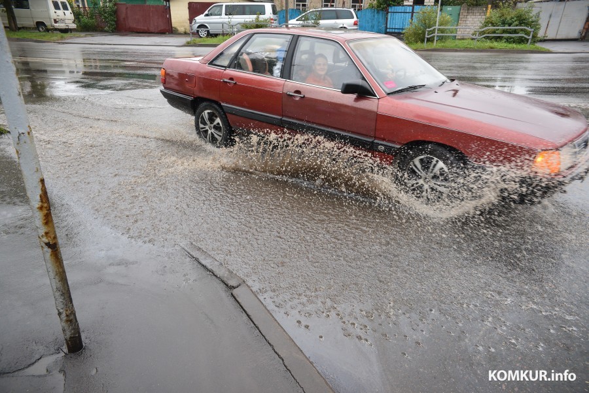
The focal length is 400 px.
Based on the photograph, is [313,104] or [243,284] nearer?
[243,284]

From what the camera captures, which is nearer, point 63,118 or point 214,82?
point 214,82

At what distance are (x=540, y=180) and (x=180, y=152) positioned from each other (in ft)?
14.6

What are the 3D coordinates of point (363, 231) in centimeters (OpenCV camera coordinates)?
(66, 33, 382)

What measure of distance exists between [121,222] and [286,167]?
2.16 m

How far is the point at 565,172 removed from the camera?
3562mm

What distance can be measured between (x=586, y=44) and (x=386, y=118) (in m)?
24.3

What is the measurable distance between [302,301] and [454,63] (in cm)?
1399

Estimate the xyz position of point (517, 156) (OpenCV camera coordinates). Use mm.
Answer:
(1957, -350, 3518)

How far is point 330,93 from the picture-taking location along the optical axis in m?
4.52

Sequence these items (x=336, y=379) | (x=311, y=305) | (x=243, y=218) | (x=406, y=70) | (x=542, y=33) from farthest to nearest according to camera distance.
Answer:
(x=542, y=33) > (x=406, y=70) > (x=243, y=218) > (x=311, y=305) > (x=336, y=379)

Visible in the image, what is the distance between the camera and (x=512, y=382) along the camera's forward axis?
2.32 meters

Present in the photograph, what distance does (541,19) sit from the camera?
25125mm

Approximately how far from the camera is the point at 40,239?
211 centimetres

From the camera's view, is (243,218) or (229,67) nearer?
(243,218)

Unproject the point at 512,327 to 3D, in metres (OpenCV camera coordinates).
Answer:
(1.45, 0.88, 2.68)

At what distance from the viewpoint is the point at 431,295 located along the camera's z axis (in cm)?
298

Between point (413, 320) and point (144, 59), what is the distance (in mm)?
16918

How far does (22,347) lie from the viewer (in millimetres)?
2451

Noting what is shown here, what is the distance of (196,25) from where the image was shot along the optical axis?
2712 centimetres

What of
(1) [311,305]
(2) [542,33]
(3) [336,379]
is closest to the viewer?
(3) [336,379]

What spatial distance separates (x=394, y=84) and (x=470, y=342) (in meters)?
2.88

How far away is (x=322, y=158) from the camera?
4.84m
